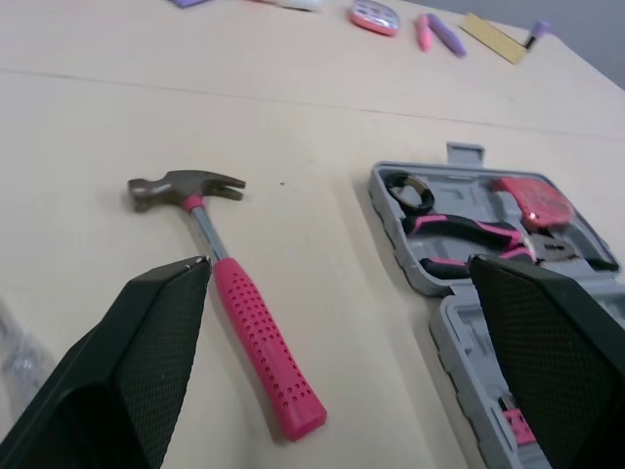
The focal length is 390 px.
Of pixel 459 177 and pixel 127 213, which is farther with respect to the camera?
pixel 459 177

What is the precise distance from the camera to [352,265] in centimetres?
25.7

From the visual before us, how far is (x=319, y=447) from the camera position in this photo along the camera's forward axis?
180mm

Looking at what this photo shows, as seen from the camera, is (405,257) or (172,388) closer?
(172,388)

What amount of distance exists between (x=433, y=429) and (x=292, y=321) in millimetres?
92

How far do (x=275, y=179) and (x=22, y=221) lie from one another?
160mm

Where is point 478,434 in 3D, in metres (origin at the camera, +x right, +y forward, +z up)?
(0.086, 0.200, -0.104)

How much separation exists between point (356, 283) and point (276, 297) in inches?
2.13

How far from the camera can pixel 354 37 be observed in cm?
53.9

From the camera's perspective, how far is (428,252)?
27.0 centimetres

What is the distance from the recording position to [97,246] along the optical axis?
0.706 feet

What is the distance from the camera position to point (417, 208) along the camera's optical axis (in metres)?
0.29

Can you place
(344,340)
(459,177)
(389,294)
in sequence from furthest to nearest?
(459,177), (389,294), (344,340)

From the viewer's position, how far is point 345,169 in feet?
1.06

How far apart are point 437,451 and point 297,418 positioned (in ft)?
0.25

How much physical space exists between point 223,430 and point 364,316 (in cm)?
10.2

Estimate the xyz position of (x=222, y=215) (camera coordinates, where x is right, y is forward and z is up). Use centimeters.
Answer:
(-6.1, 25.7, 1.3)

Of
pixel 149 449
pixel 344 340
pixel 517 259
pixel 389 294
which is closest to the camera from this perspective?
pixel 149 449

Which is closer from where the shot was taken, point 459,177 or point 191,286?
point 191,286

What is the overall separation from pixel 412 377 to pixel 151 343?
17.9 centimetres

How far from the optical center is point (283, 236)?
25.8cm

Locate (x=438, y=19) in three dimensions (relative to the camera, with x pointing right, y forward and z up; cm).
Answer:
(22.9, 69.8, 39.6)

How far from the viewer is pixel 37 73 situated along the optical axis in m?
0.30
